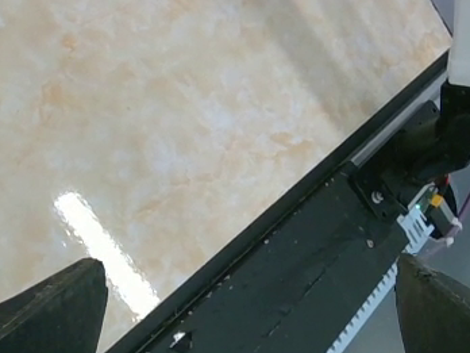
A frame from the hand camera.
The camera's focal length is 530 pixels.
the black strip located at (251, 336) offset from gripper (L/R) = 0.4 cm right
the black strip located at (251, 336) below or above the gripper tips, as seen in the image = below
